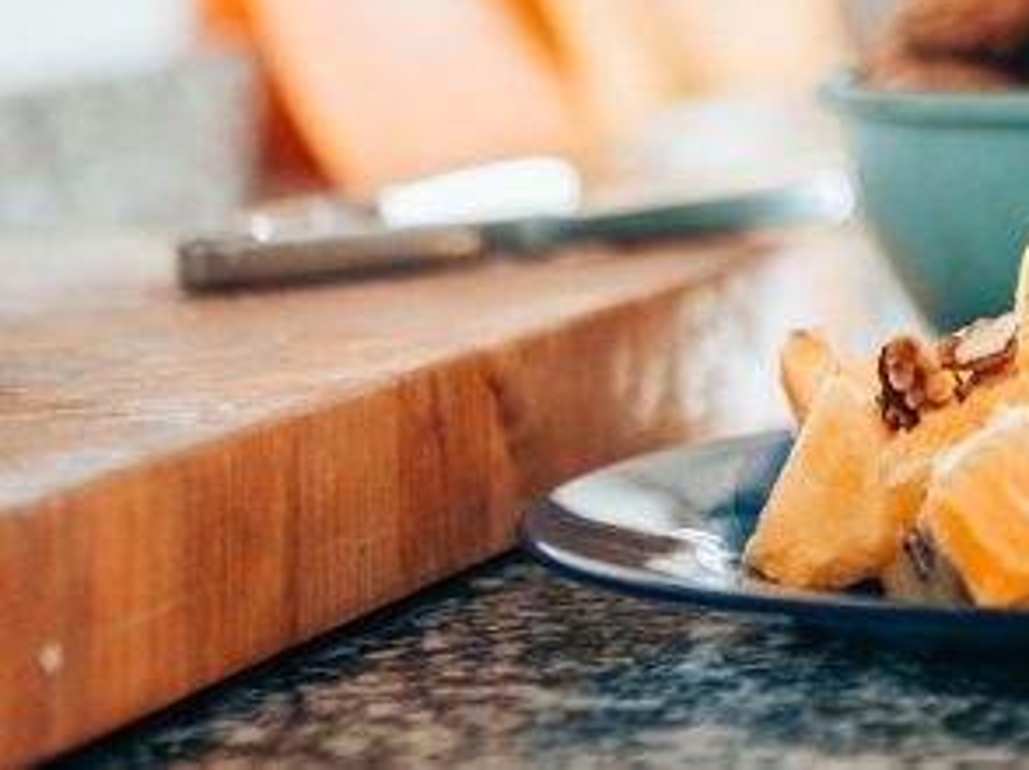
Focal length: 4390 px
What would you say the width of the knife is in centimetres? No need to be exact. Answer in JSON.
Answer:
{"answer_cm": 2}
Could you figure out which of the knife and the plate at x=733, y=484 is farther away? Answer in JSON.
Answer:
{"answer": "knife"}
